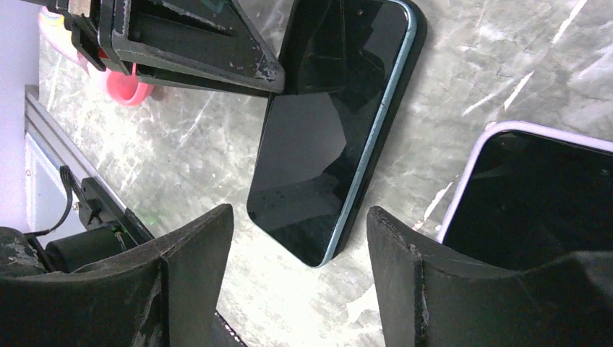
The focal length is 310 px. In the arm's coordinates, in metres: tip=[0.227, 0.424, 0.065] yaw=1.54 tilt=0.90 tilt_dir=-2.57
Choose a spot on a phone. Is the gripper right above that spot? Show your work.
Phone: pixel (354, 39)
Going straight down, the gripper lands at: (333, 198)
Offset right in the picture ≈ 0.010 m
Offset up in the picture ≈ 0.082 m
Picture right, in the arm's axes = (cos(yaw), sin(yaw)) = (cos(1.54), sin(1.54)) = (0.031, 1.000)
Picture up, in the arm's axes = (-sin(yaw), cos(yaw)) = (-1.000, 0.031)
Move = offset right × picture right + offset up × picture up = 0.010 × (0.031, 1.000) + 0.082 × (-1.000, 0.031) = (-0.082, 0.013) m
Target = tip + move = (0.227, 0.424) + (-0.082, 0.013) = (0.145, 0.437) m
Length of the move = √((-0.082)² + 0.013²) = 0.083 m
Lined up (within 0.02 m)? 0.083 ≥ 0.02, so no
